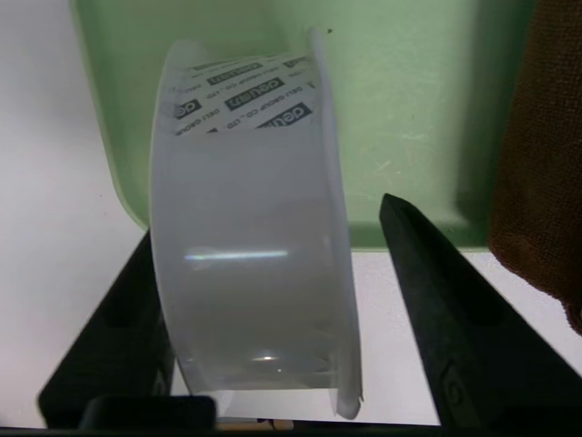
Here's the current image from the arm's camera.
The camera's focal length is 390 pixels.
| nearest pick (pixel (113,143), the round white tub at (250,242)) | The round white tub at (250,242) |
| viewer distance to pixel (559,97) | 12.5 cm |
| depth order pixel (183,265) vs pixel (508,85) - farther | Pixel (508,85) |
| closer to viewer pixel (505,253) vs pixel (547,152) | Pixel (547,152) |
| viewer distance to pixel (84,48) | 14.5 cm |
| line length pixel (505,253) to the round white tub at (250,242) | 11.8 cm |
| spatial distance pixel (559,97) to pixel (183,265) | 12.1 cm |
